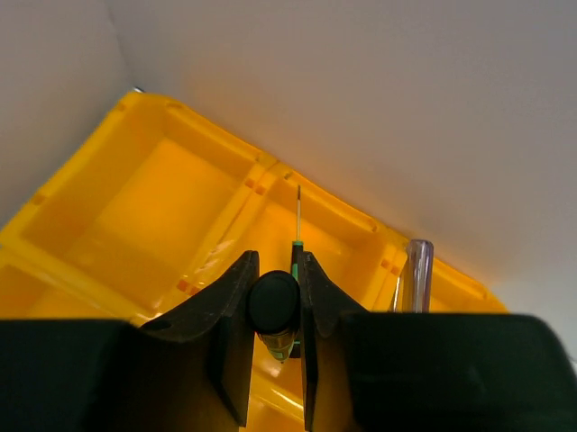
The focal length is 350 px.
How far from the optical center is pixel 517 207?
0.723ft

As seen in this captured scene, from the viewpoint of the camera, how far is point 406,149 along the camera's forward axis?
0.748ft

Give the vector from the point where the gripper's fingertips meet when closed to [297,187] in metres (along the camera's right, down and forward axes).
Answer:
(0.012, -0.046, 0.160)

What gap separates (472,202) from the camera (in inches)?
9.33

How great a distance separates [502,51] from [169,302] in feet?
0.74

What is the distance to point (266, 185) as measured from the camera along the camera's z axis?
0.27 meters

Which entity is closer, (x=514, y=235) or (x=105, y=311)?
(x=105, y=311)

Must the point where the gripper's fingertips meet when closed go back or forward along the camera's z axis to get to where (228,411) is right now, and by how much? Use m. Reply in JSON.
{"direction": "back", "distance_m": 0.068}

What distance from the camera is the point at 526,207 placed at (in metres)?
0.22

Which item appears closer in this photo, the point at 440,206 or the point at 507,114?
the point at 507,114

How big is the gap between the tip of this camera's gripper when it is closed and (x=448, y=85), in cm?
12.3

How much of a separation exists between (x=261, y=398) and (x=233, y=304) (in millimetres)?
159

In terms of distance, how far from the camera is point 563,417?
2.9 centimetres

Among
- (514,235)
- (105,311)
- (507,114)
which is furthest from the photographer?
(514,235)

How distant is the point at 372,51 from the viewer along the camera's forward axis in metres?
0.18

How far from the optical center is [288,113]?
0.26 meters

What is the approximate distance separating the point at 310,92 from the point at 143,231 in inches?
7.28

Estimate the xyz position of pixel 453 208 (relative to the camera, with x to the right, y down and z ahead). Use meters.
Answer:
(0.117, -0.009, 0.252)

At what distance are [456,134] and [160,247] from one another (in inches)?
9.58

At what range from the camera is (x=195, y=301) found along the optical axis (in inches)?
3.61

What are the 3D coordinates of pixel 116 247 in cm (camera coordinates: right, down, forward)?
(-14.8, 2.2, 29.7)

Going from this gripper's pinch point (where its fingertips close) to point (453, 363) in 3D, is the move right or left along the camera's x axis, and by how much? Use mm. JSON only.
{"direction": "right", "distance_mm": 20}

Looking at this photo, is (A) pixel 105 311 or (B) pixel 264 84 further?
(B) pixel 264 84

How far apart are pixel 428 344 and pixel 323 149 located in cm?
25.2

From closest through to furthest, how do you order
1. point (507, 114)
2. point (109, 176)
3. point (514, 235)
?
point (507, 114) < point (514, 235) < point (109, 176)

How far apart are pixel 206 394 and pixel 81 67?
29.7cm

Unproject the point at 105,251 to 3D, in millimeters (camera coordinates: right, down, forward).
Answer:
(-155, 26, 294)
